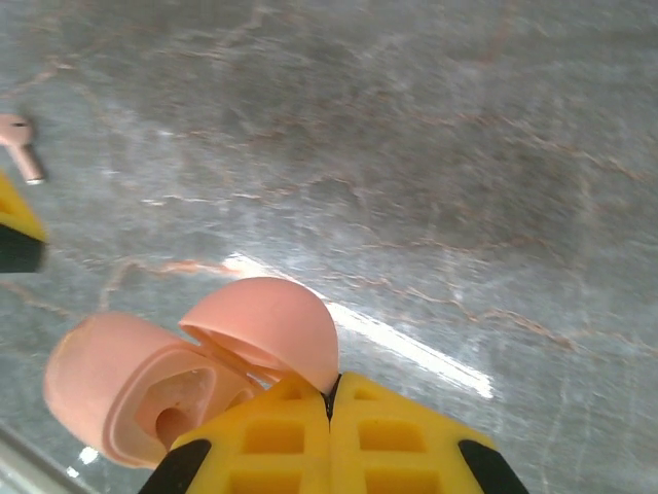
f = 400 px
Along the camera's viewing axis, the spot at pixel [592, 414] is 130 mm out.
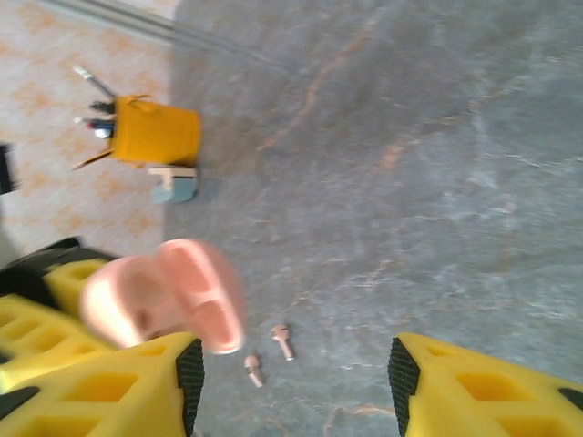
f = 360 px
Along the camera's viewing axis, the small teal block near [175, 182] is 519 mm out.
